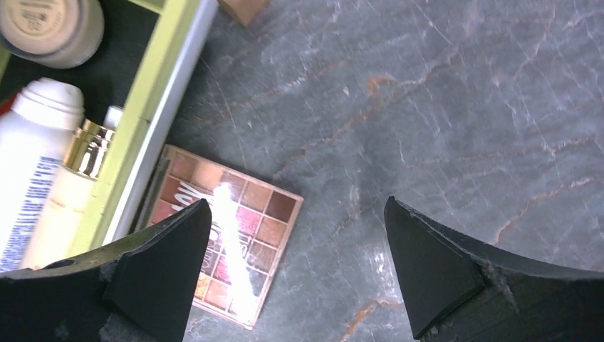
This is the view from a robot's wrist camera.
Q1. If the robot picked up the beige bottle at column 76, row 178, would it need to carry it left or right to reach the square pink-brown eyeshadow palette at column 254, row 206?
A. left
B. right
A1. B.

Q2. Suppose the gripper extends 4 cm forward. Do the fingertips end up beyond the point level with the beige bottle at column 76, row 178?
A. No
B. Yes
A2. B.

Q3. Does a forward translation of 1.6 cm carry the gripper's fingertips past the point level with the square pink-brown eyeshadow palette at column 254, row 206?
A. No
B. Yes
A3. A.

